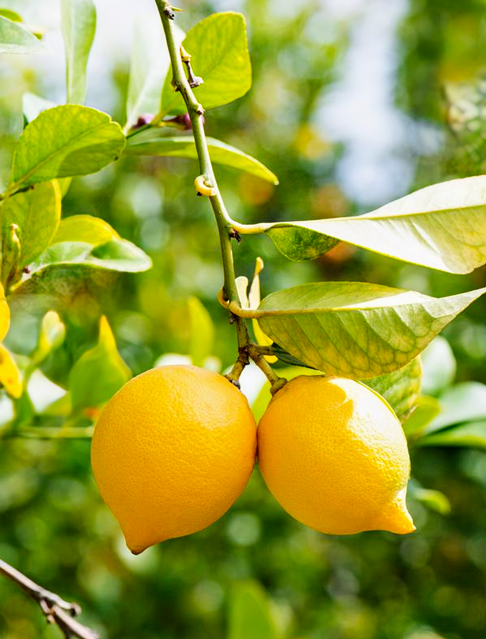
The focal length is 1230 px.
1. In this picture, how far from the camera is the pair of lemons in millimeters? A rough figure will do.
507 millimetres.
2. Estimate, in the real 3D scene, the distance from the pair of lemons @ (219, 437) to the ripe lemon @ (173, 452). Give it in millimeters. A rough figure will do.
20 millimetres.
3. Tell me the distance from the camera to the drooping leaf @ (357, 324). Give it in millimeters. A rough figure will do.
484 millimetres.
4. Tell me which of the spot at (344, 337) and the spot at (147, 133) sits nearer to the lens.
The spot at (344, 337).
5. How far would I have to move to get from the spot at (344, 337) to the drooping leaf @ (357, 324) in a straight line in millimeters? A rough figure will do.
8 millimetres.
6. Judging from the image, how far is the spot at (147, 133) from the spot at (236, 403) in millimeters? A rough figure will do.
194 millimetres.
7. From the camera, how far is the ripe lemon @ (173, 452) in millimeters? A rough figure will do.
501 millimetres.
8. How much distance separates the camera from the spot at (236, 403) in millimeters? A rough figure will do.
524 millimetres.
